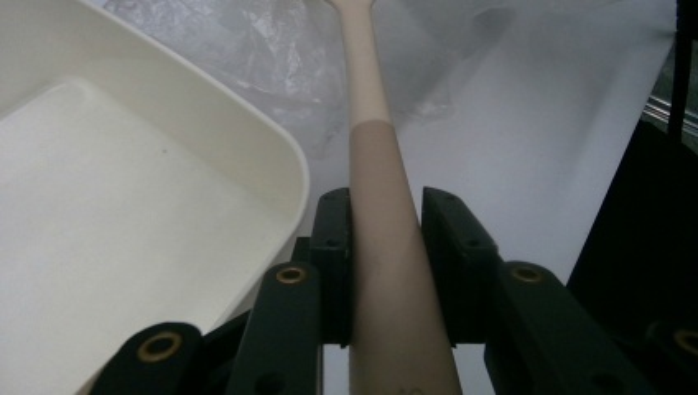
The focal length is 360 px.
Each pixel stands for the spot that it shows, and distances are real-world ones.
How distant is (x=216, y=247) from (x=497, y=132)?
218 millimetres

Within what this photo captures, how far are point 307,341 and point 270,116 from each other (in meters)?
0.24

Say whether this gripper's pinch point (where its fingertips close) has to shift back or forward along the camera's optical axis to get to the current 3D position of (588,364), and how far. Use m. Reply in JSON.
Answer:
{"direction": "back", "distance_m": 0.066}

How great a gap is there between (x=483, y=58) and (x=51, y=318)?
0.36 meters

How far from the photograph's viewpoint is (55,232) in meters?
0.23

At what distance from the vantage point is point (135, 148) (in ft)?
0.84

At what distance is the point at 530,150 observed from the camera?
0.26 metres

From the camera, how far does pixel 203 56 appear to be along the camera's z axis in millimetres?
301

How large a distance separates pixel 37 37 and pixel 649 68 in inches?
18.65

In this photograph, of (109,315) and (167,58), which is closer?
(167,58)

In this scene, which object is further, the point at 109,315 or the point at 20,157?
the point at 20,157

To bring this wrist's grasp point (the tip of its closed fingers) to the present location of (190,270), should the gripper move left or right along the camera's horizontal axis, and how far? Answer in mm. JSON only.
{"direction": "left", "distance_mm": 107}

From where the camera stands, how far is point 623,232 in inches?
9.36

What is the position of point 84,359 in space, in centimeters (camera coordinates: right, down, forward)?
(-14.5, 8.9, 19.5)

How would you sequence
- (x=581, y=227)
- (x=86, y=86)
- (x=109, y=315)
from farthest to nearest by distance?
(x=86, y=86), (x=581, y=227), (x=109, y=315)

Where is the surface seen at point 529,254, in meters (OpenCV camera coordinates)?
(0.114, 0.036, 0.226)

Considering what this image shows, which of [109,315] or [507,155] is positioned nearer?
[109,315]

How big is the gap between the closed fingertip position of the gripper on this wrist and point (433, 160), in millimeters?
158

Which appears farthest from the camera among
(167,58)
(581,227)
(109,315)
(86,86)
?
(86,86)

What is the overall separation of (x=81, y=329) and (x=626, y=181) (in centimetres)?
36.7

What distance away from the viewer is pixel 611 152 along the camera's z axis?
263 millimetres

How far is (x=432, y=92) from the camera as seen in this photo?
28.8 cm

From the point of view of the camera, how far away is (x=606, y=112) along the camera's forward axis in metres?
0.28

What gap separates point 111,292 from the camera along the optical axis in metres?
0.21

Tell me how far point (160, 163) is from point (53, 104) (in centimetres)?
10.5

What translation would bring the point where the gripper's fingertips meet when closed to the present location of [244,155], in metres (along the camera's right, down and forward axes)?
(-0.067, -0.031, 0.082)

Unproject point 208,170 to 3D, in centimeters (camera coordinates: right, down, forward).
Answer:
(-9.7, -1.9, 24.7)
